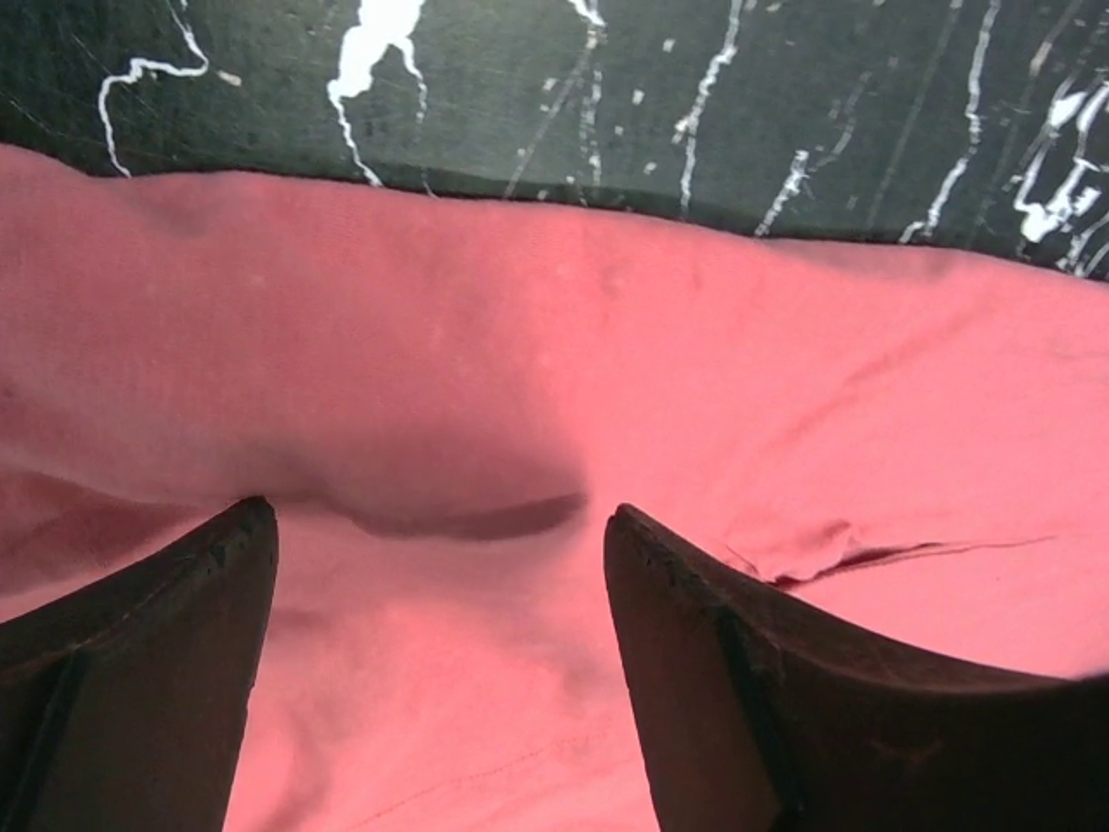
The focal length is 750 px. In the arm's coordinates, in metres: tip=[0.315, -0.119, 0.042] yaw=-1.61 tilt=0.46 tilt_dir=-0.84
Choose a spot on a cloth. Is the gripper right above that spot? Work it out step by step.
Cloth: pixel (56, 356)
Spot straight below the gripper: (419, 479)
Offset right in the picture ≈ -0.061 m
Offset up in the picture ≈ 0.040 m
Picture right, in the arm's axes = (cos(yaw), sin(yaw)) = (cos(-1.61), sin(-1.61)) = (-0.039, -0.999)
Picture up, in the arm's axes = (-sin(yaw), cos(yaw)) = (0.999, -0.039)
Move = offset right · picture right + offset up · picture up = -0.061 · (-0.039, -0.999) + 0.040 · (0.999, -0.039) = (0.042, 0.059) m
New position = tip + move = (0.315, -0.119) + (0.042, 0.059) = (0.357, -0.060) m
Length of the move = √(0.042² + 0.059²) = 0.072 m
Lined up (within 0.02 m)? 0.072 ≥ 0.02, so no
